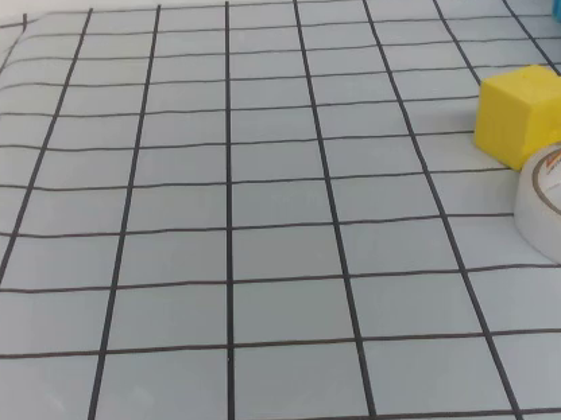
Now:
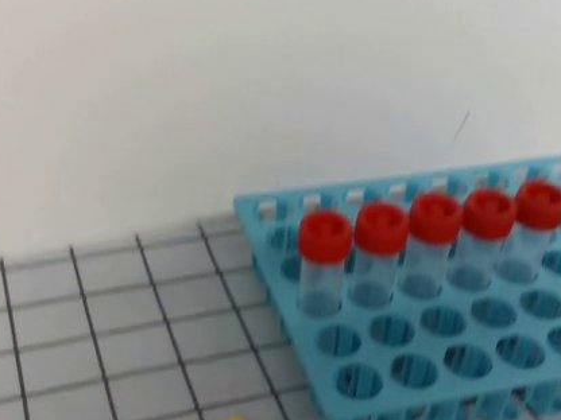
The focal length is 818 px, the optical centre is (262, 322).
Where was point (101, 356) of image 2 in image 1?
[386, 58]
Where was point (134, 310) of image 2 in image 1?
[422, 33]
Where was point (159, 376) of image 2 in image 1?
[446, 72]
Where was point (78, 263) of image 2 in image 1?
[368, 2]
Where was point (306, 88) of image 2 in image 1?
out of view
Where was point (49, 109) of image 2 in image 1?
out of view
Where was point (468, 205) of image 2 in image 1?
out of view
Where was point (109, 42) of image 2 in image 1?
out of view
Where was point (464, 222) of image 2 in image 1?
out of view
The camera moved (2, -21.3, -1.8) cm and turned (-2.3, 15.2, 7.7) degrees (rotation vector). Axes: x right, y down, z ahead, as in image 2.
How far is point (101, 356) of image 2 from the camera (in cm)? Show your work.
Match in image 1: (386, 58)
Lens distortion: small
With the camera's turn undone = (386, 58) rotated by (2.3, -15.2, -7.7) degrees = (129, 21)
Disparity in y = 21 - 356 = -335 px
Pixels from centre = 21 - 322 = -301 px
Depth = (focal length · move down - pixels from centre · move ahead) / disparity = (818 · (-21.3) - (-301) · (-1.8)) / (-335) = (-17423.4 - 541.8) / (-335) = -17965.2 / (-335) = 53.6 cm
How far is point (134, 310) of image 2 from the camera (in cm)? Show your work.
Match in image 1: (422, 33)
Lens distortion: small
With the camera's turn undone = (422, 33) rotated by (2.3, -15.2, -7.7) degrees = (162, -6)
Disparity in y = -6 - 310 = -316 px
Pixels from centre = -6 - 322 = -328 px
Depth = (focal length · move down - pixels from centre · move ahead) / disparity = (818 · (-21.3) - (-328) · (-1.8)) / (-316) = (-17423.4 - 590.4) / (-316) = -18013.8 / (-316) = 57.0 cm
